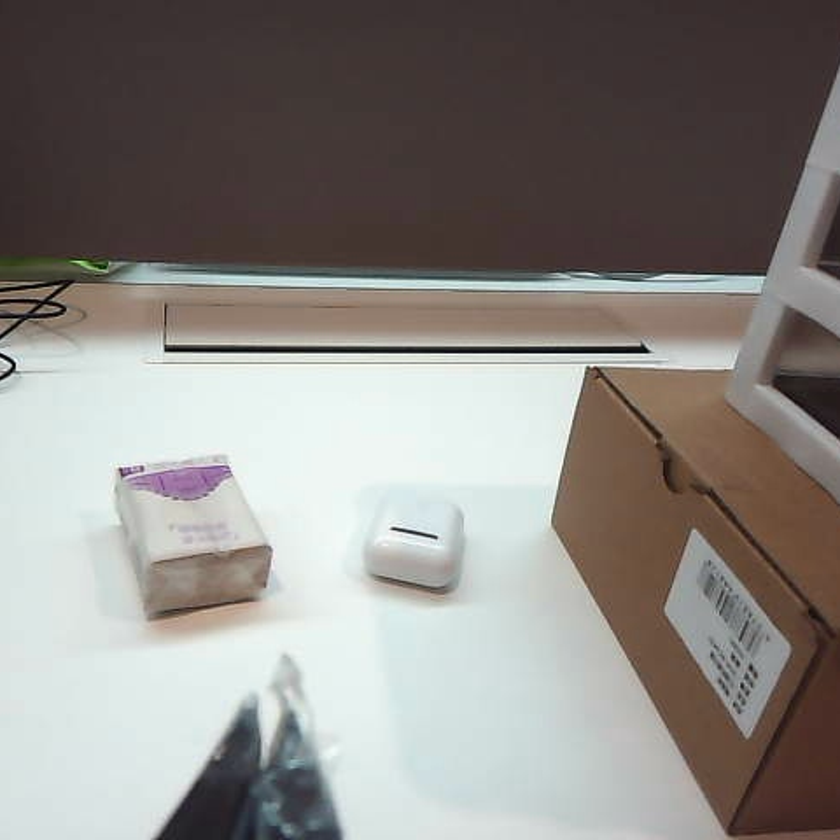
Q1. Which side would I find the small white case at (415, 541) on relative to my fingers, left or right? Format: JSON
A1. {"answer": "right"}

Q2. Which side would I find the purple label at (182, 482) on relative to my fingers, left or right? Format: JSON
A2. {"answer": "left"}

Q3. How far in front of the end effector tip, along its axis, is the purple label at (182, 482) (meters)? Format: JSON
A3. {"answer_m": 0.24}

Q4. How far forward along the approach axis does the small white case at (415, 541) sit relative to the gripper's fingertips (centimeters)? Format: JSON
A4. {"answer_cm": 21}

